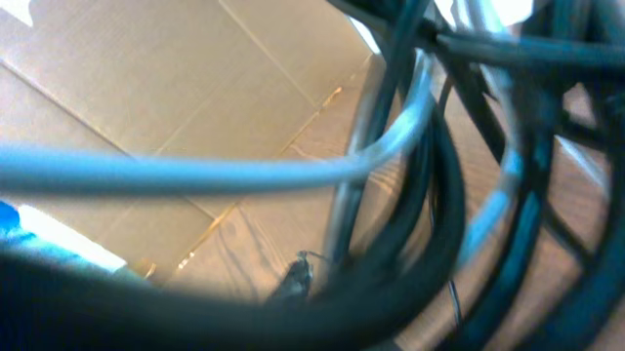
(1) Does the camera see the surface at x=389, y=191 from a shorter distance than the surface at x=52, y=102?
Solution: yes
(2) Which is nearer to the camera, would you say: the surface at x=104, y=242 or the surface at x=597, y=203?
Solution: the surface at x=597, y=203
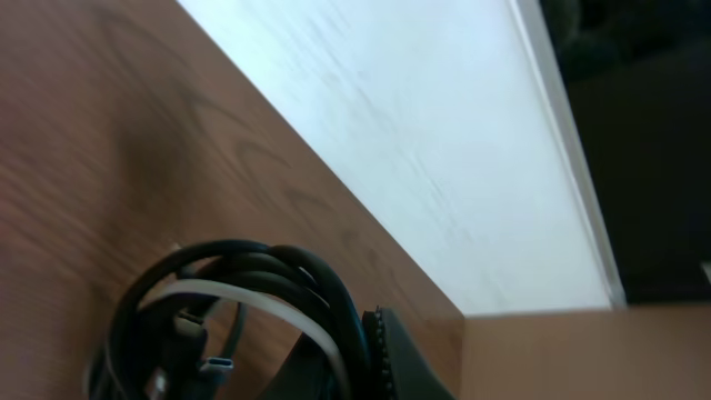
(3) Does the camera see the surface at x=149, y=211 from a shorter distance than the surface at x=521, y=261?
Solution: yes
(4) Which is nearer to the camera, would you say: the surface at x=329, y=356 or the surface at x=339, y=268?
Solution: the surface at x=329, y=356
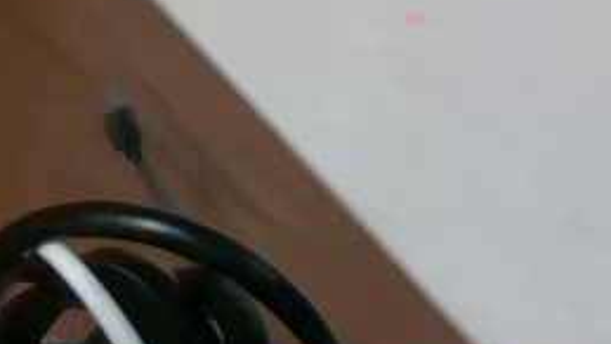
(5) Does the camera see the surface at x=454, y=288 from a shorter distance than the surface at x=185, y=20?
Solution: yes
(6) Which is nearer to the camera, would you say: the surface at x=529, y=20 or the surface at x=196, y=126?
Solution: the surface at x=529, y=20
